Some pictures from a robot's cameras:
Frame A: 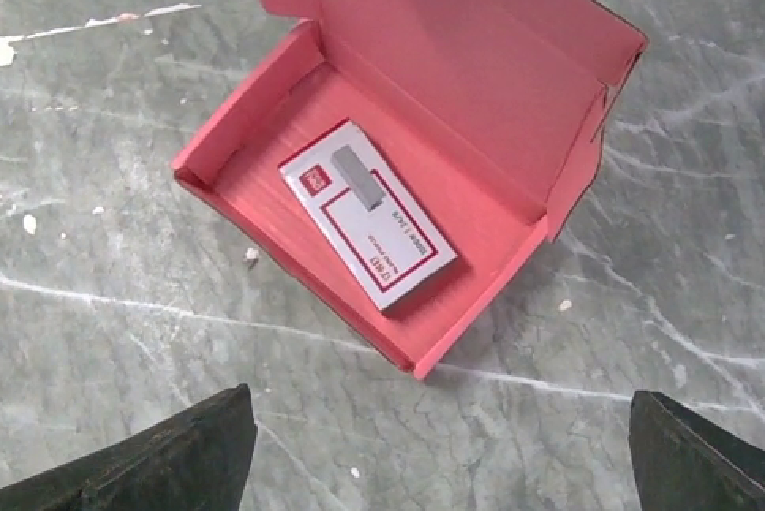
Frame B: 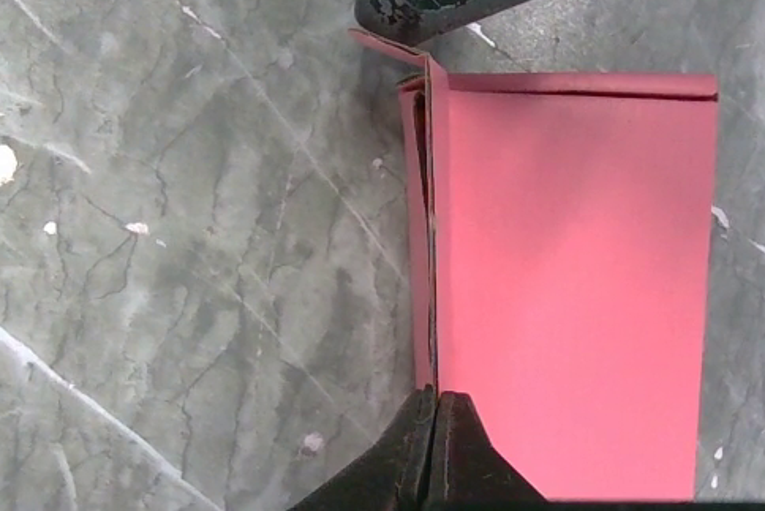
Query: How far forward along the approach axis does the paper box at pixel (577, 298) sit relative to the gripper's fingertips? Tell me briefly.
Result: Around 34 mm to go.
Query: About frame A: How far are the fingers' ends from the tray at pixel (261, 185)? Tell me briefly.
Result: Estimated at 176 mm.
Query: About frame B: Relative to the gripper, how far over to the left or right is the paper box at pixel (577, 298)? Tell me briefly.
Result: That's 33 mm right.
